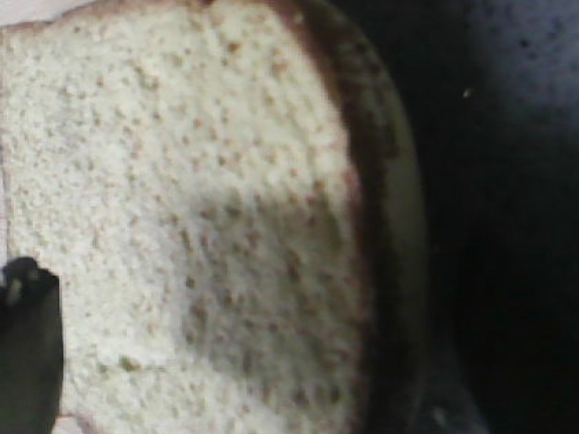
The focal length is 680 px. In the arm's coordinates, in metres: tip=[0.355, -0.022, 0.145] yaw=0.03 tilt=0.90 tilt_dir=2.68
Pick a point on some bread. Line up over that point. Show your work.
Bread: pixel (185, 179)
Going straight down, the gripper lands at: (282, 296)
Offset right in the picture ≈ -0.027 m
Offset up in the picture ≈ 0.019 m
Picture right, in the arm's axes = (cos(yaw), sin(yaw)) = (cos(0.03), sin(0.03)) = (1.000, 0.030)
Picture up, in the arm's axes = (-sin(yaw), cos(yaw)) = (-0.030, 1.000)
Move = offset right * picture right + offset up * picture up = -0.027 * (1.000, 0.030) + 0.019 * (-0.030, 1.000) = (-0.028, 0.018) m
Goal = tip + move = (0.355, -0.022) + (-0.028, 0.018) = (0.327, -0.004) m
Length of the move = sqrt((-0.028)^2 + 0.018^2) = 0.033 m
Lined up before the move (within 0.02 m)? 0.033 >= 0.02, so no
